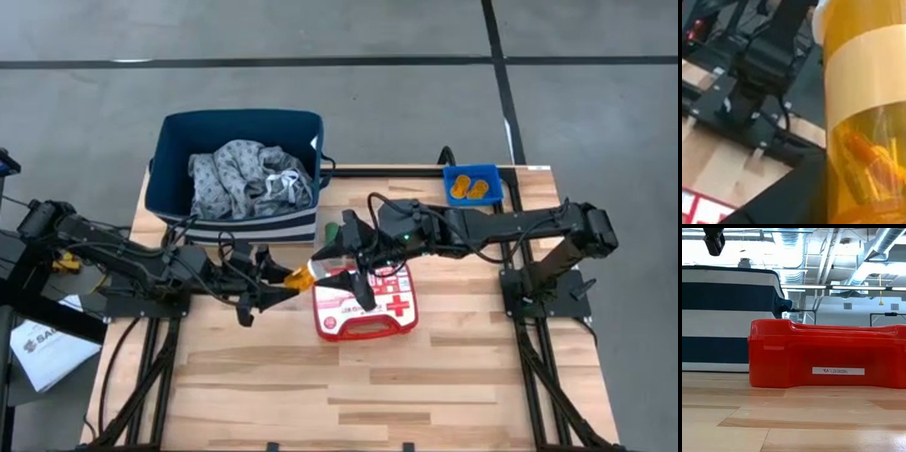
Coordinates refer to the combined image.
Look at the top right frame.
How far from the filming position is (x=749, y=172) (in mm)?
637

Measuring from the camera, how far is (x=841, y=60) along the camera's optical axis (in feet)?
0.344

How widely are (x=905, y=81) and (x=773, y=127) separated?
0.621 metres

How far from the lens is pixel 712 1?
2563mm

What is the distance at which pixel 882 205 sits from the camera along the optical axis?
0.083 metres

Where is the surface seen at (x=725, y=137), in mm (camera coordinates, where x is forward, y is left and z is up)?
(686, 99, -38)

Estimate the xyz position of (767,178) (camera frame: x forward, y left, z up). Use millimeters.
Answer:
(641, 35, -95)

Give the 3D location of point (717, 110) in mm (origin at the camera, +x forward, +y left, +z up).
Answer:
(684, 110, 3)

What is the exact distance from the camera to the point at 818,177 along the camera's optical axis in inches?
3.56

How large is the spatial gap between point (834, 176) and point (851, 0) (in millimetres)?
45

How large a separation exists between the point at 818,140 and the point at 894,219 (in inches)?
28.32

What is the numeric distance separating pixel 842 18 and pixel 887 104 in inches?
1.16

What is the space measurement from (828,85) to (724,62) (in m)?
2.654

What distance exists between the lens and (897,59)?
3.76 inches

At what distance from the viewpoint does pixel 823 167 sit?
9.6cm

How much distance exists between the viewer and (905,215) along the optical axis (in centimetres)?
8.3

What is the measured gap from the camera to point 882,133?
0.295 ft

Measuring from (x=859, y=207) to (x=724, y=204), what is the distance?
0.346 metres

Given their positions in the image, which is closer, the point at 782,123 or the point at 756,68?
the point at 756,68
